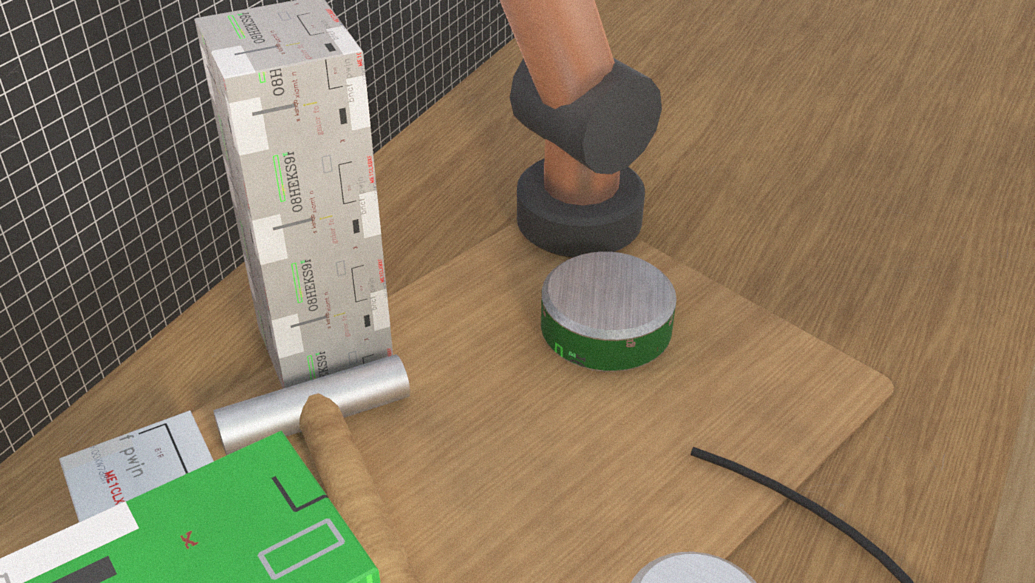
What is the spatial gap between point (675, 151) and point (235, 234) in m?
0.502

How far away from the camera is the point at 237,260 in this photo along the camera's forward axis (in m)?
1.131

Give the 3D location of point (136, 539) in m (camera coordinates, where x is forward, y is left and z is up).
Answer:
(0.282, 0.102, -0.067)

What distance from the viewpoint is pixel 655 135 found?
2.870ft

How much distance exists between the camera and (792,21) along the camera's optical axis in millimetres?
1039

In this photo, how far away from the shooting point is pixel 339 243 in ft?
1.912

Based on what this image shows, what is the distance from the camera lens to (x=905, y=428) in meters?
0.623

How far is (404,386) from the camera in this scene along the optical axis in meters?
0.621

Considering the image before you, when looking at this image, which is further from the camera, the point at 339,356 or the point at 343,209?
the point at 339,356

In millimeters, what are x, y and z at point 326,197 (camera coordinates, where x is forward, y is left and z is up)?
(561, 102, 50)

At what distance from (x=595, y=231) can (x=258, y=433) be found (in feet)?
0.879

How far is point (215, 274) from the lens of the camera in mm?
1105

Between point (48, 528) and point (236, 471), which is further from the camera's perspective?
point (48, 528)

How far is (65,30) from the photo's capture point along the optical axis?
0.840 meters

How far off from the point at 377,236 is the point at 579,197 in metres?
0.187

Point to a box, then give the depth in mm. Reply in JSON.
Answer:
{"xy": [301, 183], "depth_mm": 549}

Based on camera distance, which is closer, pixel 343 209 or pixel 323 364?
pixel 343 209

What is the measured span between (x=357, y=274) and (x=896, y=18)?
0.695 metres
